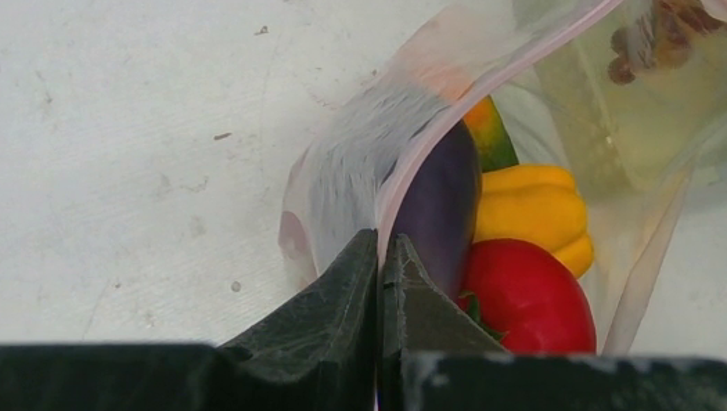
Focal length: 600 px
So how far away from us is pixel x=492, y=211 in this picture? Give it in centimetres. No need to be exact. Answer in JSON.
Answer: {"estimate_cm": 31}
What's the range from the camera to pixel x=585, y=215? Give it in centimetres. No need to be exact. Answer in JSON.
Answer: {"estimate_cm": 30}
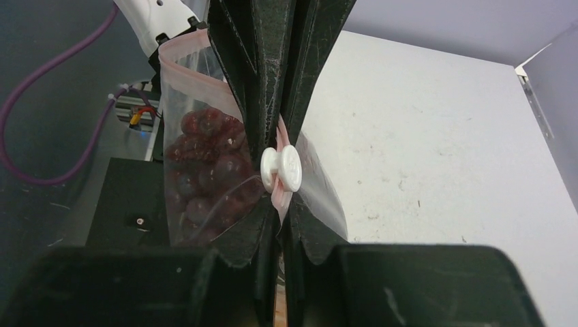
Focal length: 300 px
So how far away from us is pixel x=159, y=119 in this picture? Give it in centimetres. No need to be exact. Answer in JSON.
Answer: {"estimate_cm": 45}
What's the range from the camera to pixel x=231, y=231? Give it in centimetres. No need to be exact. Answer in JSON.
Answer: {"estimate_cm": 9}
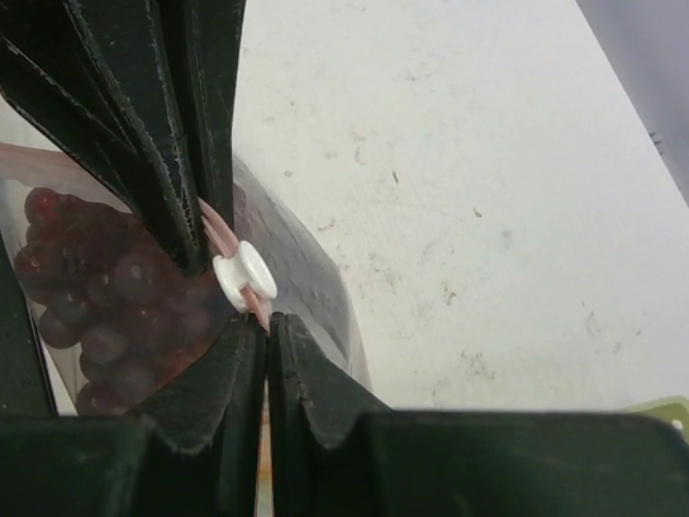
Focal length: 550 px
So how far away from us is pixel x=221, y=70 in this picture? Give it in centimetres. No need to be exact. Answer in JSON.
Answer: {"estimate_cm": 13}
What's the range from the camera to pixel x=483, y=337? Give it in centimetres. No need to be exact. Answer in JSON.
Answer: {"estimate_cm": 53}
